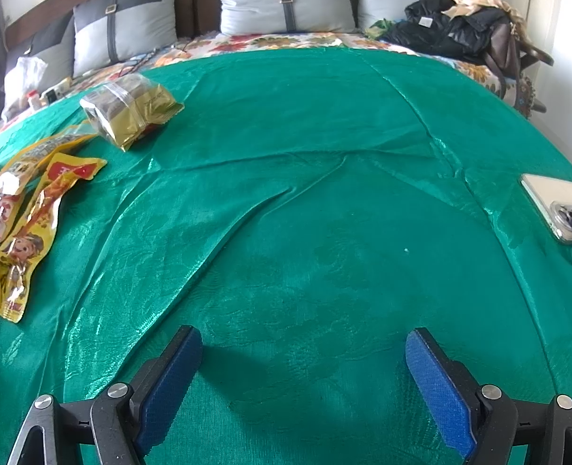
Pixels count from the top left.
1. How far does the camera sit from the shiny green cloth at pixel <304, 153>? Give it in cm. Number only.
21.0
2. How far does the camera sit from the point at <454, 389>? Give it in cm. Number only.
6.5
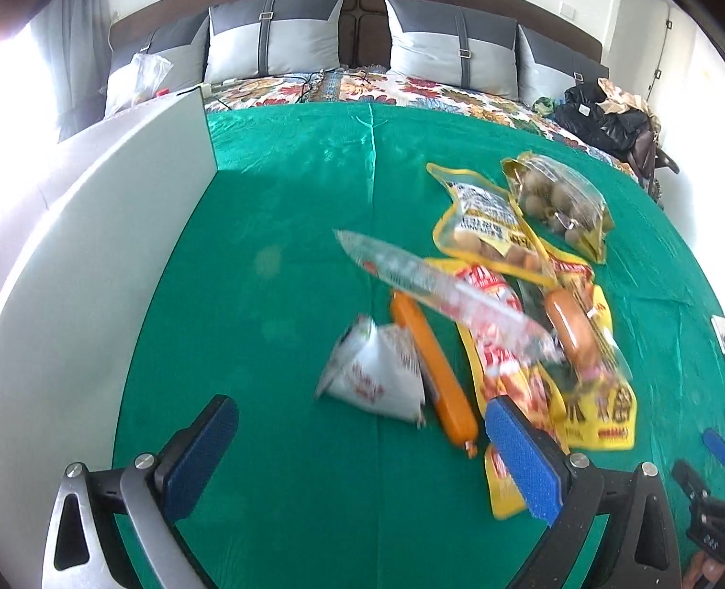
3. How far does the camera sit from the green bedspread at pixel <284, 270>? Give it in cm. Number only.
19.6
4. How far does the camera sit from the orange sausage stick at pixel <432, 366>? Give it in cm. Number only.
14.5
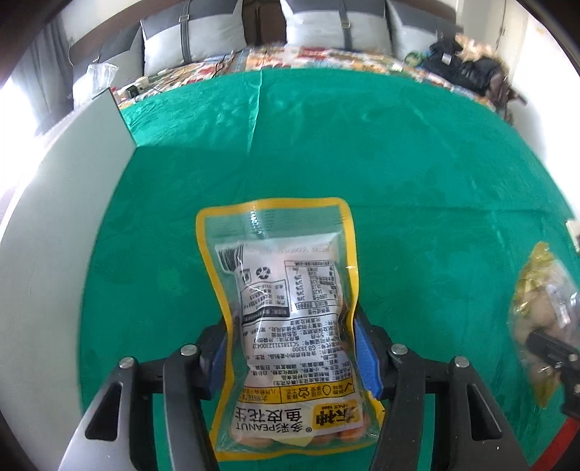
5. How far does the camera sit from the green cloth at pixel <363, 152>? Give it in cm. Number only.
19.9
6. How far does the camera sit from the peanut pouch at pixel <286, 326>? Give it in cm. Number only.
10.0
